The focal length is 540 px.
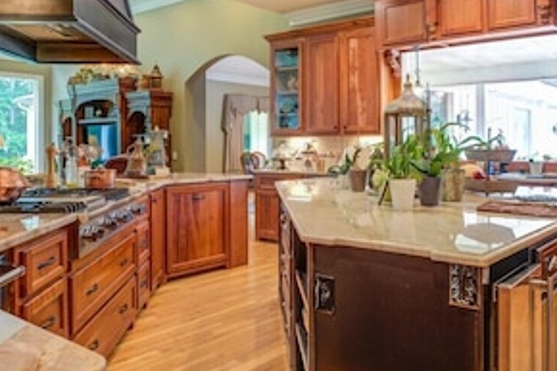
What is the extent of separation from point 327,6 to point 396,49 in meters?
1.40

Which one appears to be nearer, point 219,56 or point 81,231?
point 81,231

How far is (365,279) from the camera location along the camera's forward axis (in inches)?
64.9

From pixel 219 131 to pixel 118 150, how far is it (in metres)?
1.69

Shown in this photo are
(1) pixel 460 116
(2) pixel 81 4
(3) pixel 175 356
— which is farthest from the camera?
(1) pixel 460 116

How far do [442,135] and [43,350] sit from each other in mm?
2078

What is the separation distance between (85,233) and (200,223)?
7.23 feet

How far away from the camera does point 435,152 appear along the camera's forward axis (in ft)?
8.48

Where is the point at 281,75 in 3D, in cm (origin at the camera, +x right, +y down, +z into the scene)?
(7, -135, 683)

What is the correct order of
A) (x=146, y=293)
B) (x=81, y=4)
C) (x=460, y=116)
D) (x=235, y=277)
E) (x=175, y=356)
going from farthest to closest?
(x=460, y=116) > (x=235, y=277) > (x=146, y=293) > (x=175, y=356) > (x=81, y=4)

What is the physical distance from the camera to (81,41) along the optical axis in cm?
337

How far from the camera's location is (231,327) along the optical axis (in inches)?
141

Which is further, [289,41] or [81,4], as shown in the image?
[289,41]

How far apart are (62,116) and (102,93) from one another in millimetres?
1685

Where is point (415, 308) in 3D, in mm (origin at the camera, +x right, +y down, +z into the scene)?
(400, 355, 1521)

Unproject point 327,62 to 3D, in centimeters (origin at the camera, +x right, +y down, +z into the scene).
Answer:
(59, -139, 621)

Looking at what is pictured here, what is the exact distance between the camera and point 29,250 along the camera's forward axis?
7.18 ft

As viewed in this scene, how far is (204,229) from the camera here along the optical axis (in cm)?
504

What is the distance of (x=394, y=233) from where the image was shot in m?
1.70

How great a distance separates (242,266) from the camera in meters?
5.37

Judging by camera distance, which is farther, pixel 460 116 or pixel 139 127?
pixel 139 127

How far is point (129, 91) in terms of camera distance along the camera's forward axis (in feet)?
28.6

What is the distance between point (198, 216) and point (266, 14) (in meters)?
3.55
